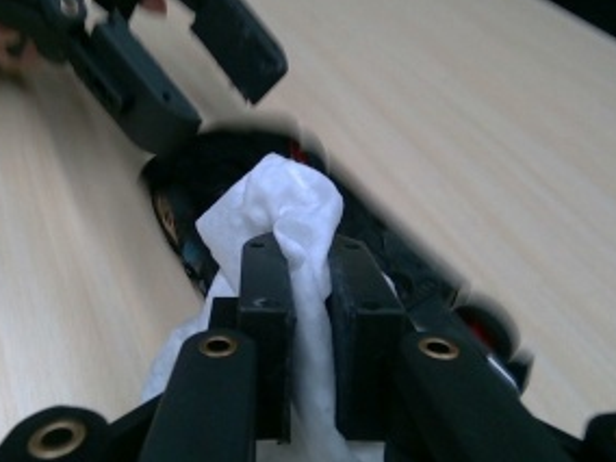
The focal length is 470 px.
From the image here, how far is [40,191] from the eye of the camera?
18.6cm

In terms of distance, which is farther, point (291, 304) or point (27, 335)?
point (27, 335)

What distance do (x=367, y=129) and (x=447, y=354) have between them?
0.696 ft

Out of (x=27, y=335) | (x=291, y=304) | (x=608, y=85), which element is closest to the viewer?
(x=291, y=304)

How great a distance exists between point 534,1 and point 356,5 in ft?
0.634

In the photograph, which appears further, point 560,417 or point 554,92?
point 554,92

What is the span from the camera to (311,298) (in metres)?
0.087

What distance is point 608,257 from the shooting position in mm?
237

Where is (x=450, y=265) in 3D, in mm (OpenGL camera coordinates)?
(60, -15, -210)

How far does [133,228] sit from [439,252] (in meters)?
0.131

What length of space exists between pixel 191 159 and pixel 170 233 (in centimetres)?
3.0

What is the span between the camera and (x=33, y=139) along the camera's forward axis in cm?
20.5

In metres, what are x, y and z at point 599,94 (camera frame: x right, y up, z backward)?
(0.202, 0.095, -0.353)

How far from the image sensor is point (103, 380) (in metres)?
0.143

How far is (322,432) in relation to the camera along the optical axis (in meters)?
0.078

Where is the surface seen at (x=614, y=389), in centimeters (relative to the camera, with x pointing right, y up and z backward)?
(11.3, -5.9, -18.7)

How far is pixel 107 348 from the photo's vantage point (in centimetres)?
15.0

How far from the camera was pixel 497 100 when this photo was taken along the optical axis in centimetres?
31.8

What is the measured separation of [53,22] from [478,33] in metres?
0.343

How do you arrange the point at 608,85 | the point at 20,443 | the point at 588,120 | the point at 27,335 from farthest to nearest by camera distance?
the point at 608,85
the point at 588,120
the point at 27,335
the point at 20,443

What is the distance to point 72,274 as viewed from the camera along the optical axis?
165 millimetres
